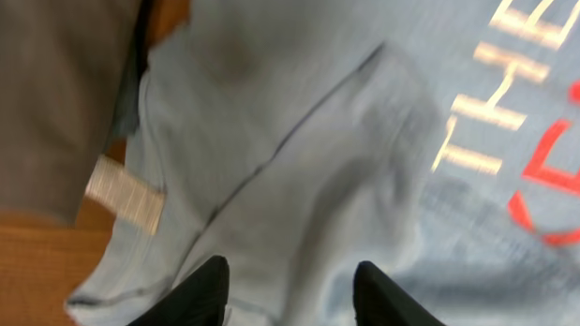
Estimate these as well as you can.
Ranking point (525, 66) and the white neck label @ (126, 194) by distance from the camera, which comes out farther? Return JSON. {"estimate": "white neck label @ (126, 194)"}
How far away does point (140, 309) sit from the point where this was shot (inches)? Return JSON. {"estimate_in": 7.8}
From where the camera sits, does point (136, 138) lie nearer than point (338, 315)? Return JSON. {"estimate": true}
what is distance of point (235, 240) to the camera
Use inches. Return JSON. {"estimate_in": 6.8}
